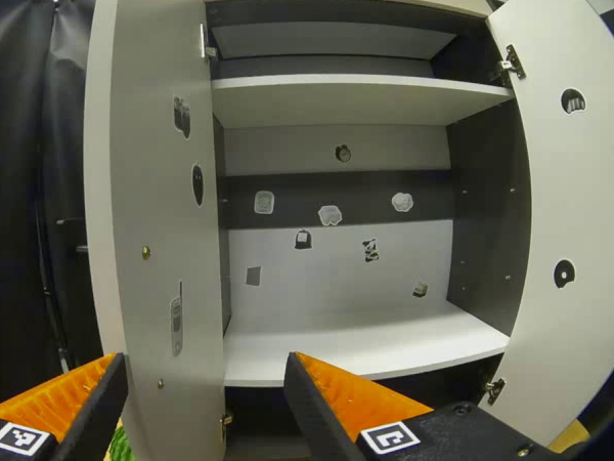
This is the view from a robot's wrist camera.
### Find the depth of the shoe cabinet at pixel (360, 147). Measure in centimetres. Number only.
65.9

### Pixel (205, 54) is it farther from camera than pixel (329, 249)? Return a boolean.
false

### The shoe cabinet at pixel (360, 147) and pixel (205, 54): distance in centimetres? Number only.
41.1

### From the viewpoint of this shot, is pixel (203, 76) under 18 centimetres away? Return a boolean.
false

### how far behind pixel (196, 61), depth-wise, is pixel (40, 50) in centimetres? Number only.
20.3

